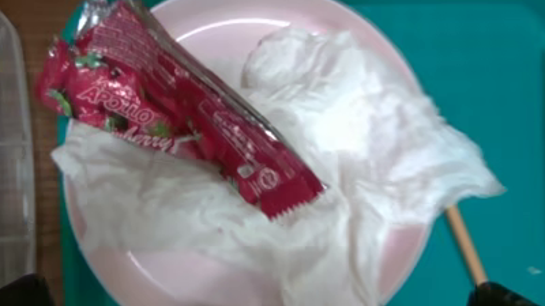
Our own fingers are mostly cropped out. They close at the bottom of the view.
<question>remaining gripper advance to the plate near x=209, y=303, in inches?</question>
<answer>About 3.7 in, forward only.</answer>
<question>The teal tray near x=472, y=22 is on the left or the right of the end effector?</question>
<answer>Looks like right.</answer>
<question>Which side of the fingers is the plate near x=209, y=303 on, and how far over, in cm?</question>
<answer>2.7 cm left to line up with the plate near x=209, y=303.</answer>
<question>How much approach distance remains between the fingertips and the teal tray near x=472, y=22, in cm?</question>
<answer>19.5 cm.</answer>
